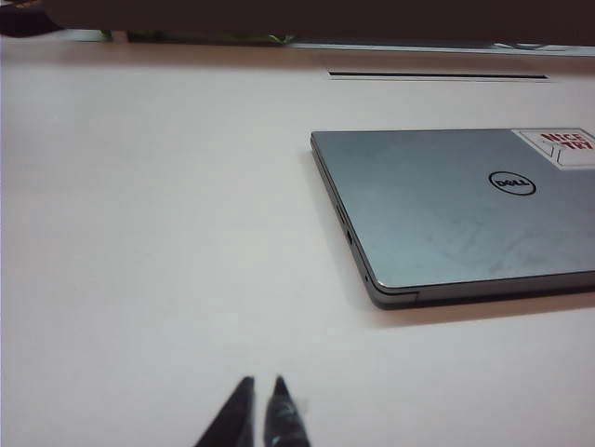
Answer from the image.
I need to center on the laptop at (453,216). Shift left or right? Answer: Right
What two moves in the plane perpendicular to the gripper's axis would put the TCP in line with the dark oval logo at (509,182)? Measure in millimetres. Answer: Right 190mm, down 72mm
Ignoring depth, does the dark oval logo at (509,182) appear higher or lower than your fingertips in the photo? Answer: Higher
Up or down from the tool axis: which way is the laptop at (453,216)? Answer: Down
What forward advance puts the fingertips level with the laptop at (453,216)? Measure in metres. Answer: 0.230m
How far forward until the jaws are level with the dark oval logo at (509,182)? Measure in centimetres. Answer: 29.0cm
